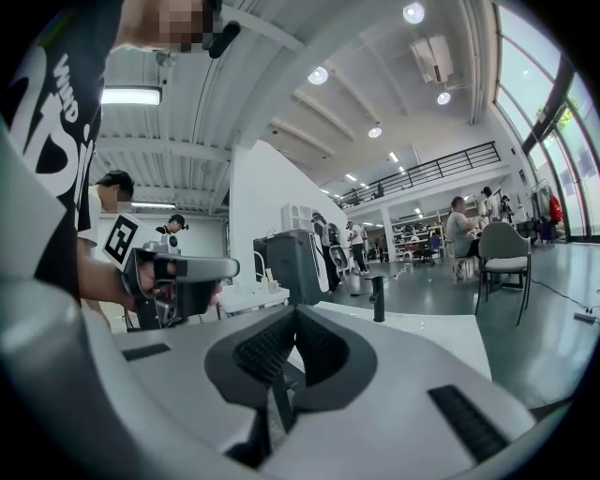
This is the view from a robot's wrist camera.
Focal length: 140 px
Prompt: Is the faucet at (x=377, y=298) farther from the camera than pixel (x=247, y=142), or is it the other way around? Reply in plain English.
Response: Pixel (x=247, y=142).

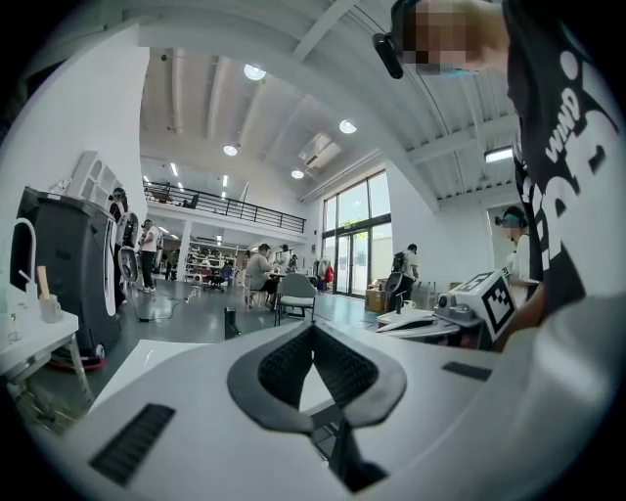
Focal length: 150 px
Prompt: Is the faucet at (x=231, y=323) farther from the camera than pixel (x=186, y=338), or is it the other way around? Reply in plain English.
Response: Pixel (x=186, y=338).

